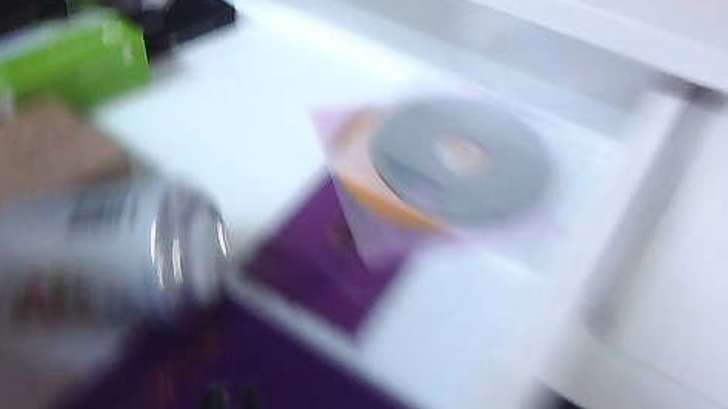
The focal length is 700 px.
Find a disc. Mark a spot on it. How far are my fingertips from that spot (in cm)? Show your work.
Where the fingertips would meet: pixel (228, 396), depth ≈ 9.6 cm
Disc: pixel (457, 157), depth ≈ 46.2 cm
Forward = object depth - fingertip depth = 46.2 - 9.6 = 36.6 cm
Right of the fingertips ≈ 11.8 cm
Down from the fingertips ≈ -1.5 cm
Total distance = √(forward² + right² + down²) = √(36.6² + 11.8² + (-1.5)²) = 38.5 cm
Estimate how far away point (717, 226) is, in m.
0.346
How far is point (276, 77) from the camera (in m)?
0.529
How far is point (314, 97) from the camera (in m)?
0.511
